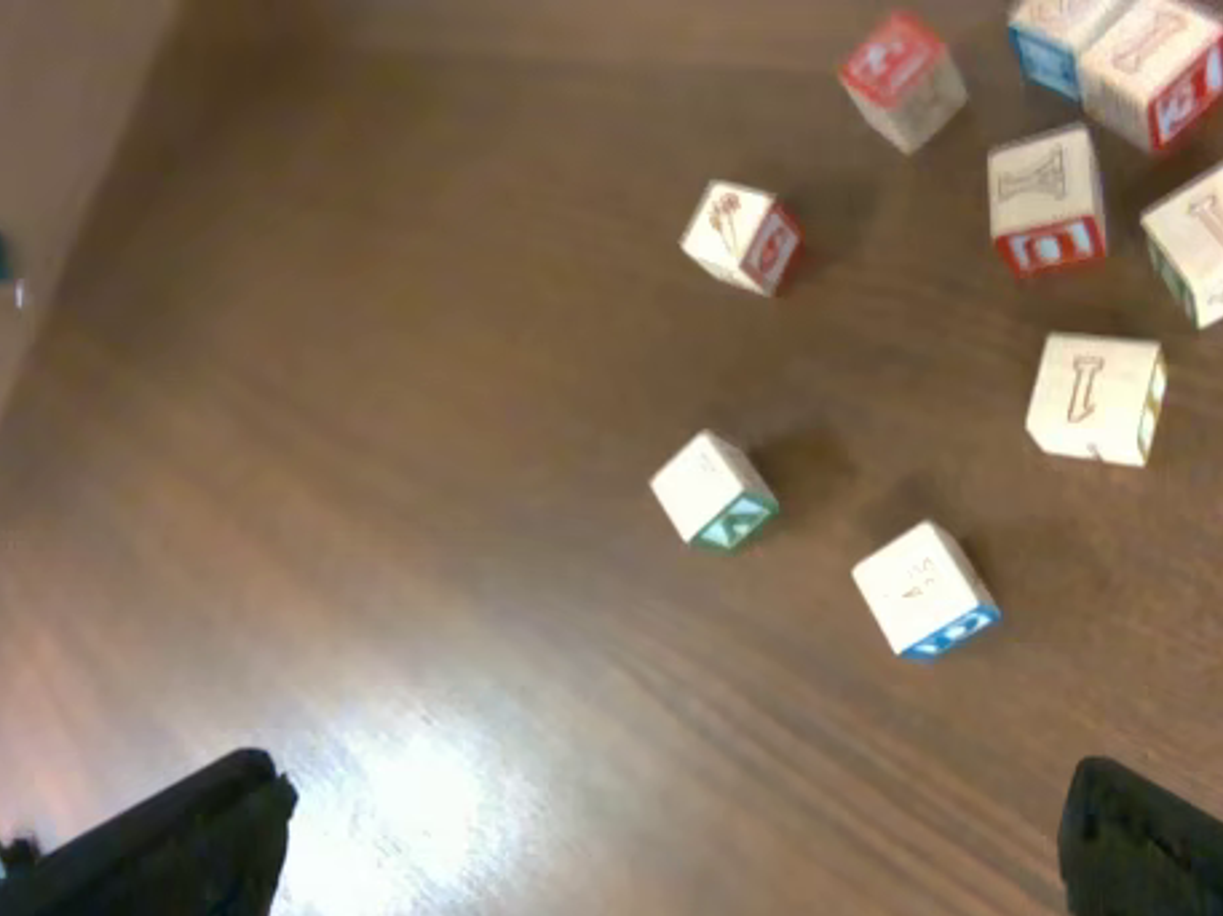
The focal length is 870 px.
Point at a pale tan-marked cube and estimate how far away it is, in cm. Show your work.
Pixel: (1095, 397)
Edges: (1034, 386), (1160, 407)
Size in pixels = sqrt((1160 - 1034)^2 + (407 - 386)^2) = 128 px
Actual size ≈ 3.5 cm
Depth = focal length * actual size / size in pixels = 870 * 3.5 / 128 = 23.8 cm
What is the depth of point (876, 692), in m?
0.295
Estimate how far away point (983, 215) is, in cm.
31.7
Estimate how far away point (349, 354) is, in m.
0.517
